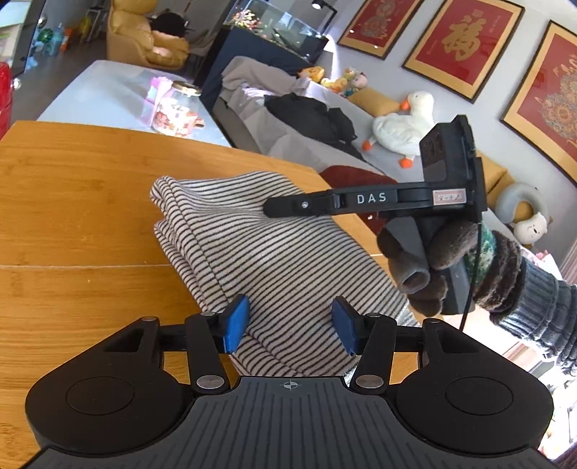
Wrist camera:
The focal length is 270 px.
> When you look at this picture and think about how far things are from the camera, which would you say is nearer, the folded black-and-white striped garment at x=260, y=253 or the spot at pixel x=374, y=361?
the spot at pixel x=374, y=361
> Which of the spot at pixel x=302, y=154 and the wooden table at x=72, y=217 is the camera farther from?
the spot at pixel x=302, y=154
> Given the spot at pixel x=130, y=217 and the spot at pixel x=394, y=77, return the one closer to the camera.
the spot at pixel x=130, y=217
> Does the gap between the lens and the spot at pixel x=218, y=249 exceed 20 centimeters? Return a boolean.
false
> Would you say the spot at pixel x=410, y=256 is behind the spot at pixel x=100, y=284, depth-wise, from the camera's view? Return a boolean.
true
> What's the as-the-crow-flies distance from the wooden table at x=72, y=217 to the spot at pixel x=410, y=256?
29.0 centimeters
